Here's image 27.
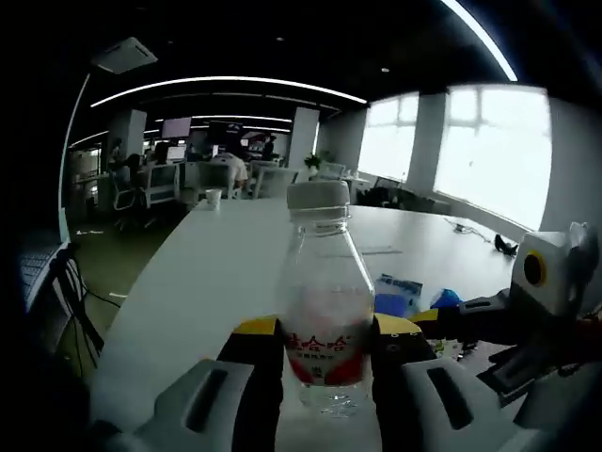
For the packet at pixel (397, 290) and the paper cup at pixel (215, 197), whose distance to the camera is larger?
paper cup
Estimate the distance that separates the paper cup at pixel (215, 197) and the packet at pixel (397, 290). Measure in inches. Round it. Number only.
29
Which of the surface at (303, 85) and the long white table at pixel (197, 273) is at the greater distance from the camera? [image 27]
surface at (303, 85)
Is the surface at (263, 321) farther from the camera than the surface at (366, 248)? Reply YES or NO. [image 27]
NO
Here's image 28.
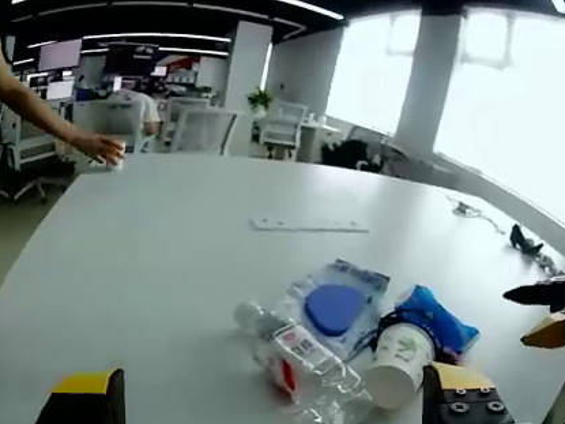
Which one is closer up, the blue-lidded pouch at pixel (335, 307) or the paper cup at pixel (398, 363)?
paper cup
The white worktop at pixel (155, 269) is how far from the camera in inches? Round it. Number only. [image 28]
15
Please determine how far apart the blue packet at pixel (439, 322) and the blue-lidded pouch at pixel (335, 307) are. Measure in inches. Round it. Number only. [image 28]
7
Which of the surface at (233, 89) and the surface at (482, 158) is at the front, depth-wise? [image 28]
surface at (482, 158)
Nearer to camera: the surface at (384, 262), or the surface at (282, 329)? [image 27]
surface at (282, 329)
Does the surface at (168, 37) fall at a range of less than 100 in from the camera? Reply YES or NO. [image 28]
NO
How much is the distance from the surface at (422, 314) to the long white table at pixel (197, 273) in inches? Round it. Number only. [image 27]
16
